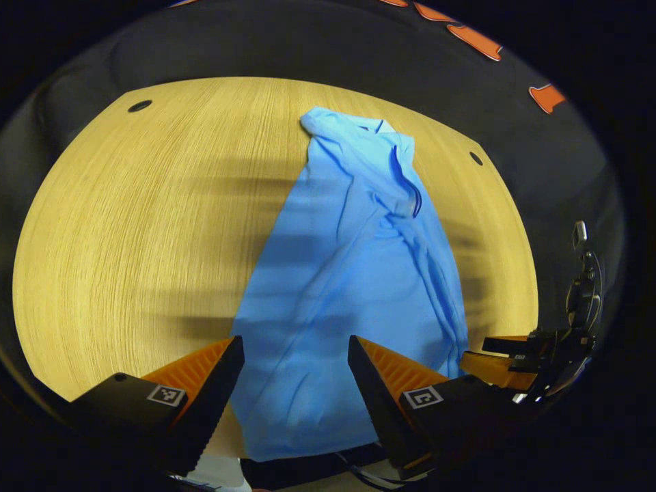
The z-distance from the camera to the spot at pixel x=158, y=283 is 16.9 cm.
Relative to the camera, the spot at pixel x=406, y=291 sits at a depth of 24.4 cm.
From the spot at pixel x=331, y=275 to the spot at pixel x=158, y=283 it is 18.0 cm.
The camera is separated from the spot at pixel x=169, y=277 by 17.5 cm.
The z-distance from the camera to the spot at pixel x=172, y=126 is 24.6 cm.
